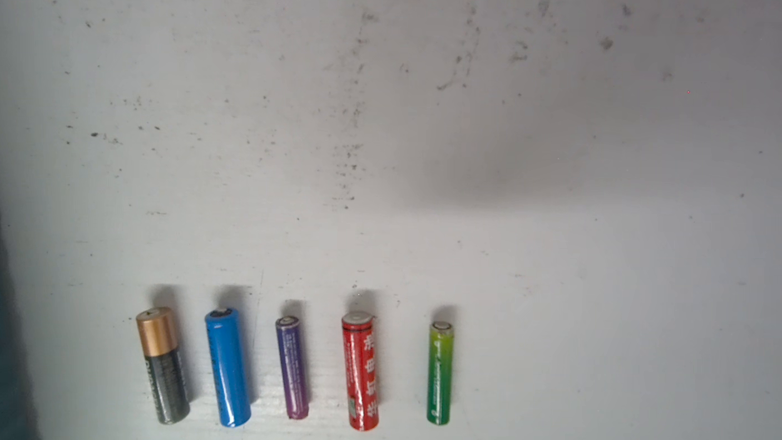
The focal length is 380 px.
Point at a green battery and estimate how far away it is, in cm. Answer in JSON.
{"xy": [439, 403], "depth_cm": 16.3}
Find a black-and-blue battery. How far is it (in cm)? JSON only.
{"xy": [223, 326], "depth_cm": 15.5}
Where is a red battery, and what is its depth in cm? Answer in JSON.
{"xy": [357, 324], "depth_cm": 15.3}
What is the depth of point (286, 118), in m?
0.14
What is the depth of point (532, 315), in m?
0.16
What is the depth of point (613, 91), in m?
0.14
